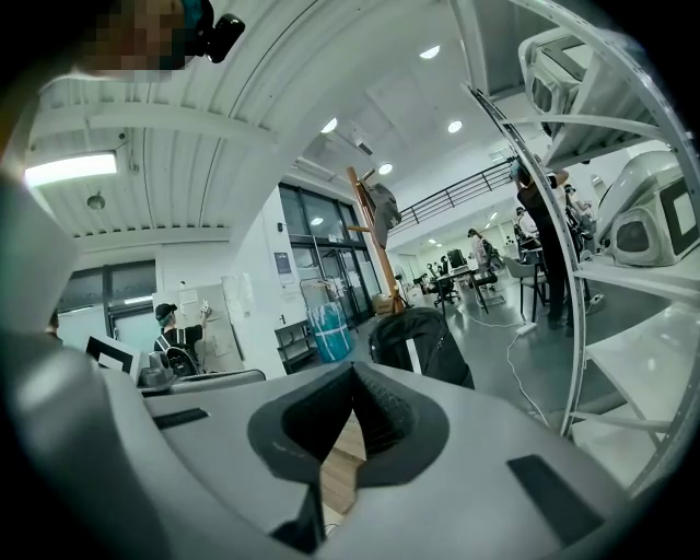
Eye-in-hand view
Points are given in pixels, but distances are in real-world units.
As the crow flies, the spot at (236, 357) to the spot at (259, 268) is 1.53 meters.
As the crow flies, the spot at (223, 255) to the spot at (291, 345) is 1.91 meters.
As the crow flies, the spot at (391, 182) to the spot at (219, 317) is 6.86 meters.
